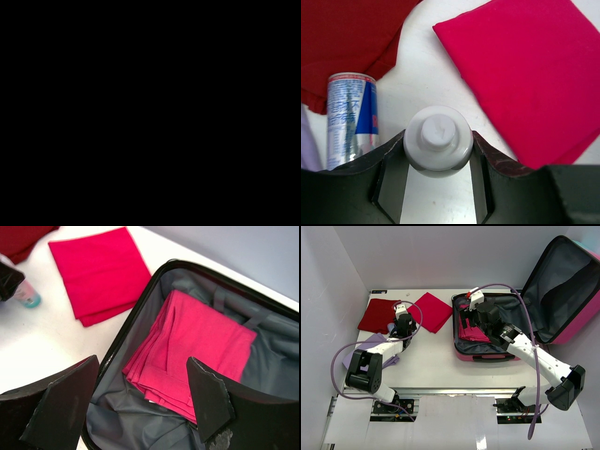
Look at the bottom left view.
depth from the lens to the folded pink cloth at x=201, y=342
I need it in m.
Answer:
About 0.405 metres from the camera.
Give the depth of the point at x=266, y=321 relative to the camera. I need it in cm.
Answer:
Depth: 41.2 centimetres.
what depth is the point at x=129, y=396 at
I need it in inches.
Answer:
14.6 inches or so.
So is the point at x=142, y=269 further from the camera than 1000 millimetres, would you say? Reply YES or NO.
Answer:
NO
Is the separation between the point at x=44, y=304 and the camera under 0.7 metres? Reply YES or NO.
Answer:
YES
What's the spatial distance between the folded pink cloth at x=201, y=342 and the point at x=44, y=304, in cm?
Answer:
About 38.8 centimetres, straight-line.
